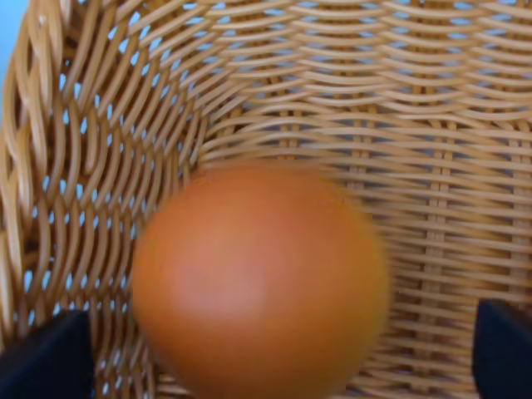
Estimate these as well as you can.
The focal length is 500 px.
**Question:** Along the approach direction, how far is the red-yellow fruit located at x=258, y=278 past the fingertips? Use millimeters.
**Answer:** 7 mm in the pointing direction.

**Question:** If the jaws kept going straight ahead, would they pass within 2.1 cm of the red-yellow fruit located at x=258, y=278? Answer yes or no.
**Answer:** Yes.

